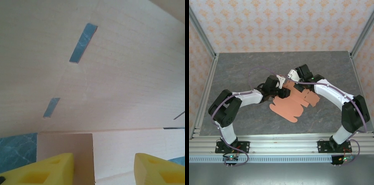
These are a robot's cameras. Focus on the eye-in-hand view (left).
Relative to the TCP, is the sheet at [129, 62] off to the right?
Yes
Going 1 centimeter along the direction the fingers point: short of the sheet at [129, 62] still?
Yes
